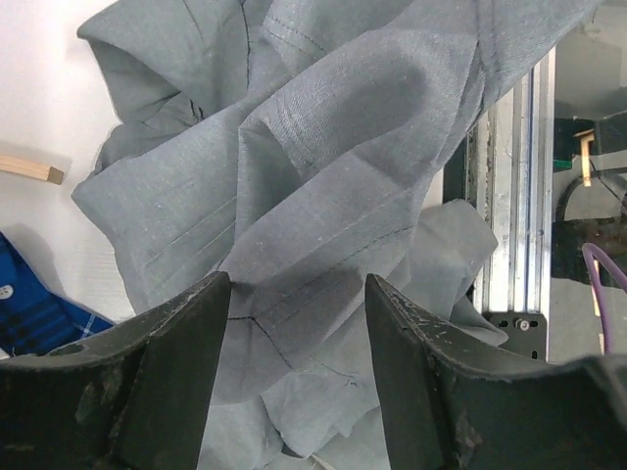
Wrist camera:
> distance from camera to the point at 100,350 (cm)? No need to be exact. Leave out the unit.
8
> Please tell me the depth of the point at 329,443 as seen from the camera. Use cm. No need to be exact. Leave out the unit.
34
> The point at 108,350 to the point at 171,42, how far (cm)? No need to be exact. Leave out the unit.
26
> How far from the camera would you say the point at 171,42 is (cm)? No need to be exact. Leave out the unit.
27
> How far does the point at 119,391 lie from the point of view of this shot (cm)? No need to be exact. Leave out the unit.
7
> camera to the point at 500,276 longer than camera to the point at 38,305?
Yes
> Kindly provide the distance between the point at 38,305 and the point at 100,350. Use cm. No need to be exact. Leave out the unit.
28
